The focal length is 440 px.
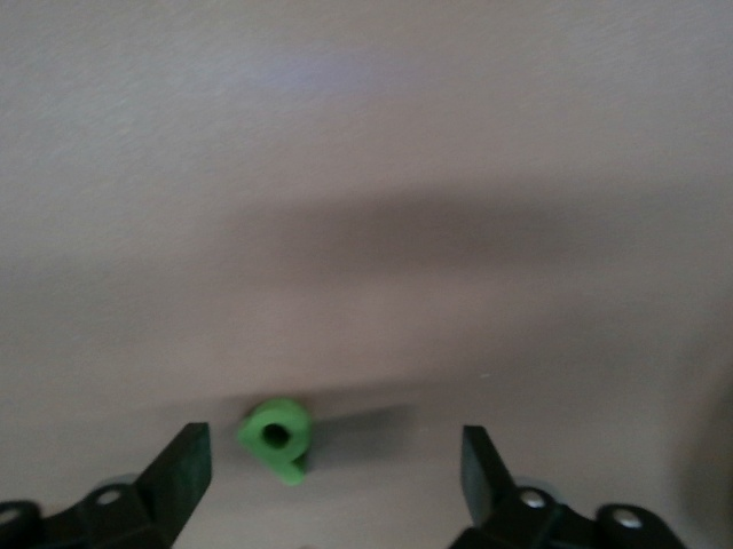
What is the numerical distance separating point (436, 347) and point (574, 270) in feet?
0.193

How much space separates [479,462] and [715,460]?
0.137 metres

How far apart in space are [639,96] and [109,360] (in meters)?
0.213

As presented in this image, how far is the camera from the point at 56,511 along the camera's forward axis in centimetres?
17.9

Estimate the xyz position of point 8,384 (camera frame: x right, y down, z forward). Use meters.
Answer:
(-0.135, 0.041, 0.165)

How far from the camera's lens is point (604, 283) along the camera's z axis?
0.167 meters

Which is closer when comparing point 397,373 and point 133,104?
point 133,104

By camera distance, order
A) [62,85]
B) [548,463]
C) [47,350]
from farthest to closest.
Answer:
[548,463] → [47,350] → [62,85]

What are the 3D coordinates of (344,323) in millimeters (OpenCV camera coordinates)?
(-9, 17, 166)

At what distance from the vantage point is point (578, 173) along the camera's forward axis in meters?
0.157

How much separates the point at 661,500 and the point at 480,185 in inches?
6.36

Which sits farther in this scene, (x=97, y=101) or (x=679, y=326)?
(x=679, y=326)

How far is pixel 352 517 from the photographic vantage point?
187 mm

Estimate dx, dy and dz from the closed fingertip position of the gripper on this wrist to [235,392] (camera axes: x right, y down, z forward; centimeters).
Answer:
(-4.1, -1.5, 0.7)

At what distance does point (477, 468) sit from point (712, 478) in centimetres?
13.8

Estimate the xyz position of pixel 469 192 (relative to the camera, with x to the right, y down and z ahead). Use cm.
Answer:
(3.5, -3.0, 15.6)

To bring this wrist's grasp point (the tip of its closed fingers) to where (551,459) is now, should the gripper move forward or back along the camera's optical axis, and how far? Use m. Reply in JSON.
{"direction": "forward", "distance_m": 0.021}

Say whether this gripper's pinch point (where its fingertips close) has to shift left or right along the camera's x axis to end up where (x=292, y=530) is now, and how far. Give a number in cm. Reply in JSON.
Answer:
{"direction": "left", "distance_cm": 2.2}

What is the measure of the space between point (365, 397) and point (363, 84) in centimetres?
11.5

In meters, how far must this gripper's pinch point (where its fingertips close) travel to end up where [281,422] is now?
0.023

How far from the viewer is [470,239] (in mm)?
160

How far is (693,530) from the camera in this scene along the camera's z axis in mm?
196

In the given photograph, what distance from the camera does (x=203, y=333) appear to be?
6.45 inches

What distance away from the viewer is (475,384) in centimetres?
17.5

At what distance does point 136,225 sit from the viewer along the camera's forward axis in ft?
0.503

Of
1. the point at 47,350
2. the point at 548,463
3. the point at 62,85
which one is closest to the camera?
the point at 62,85
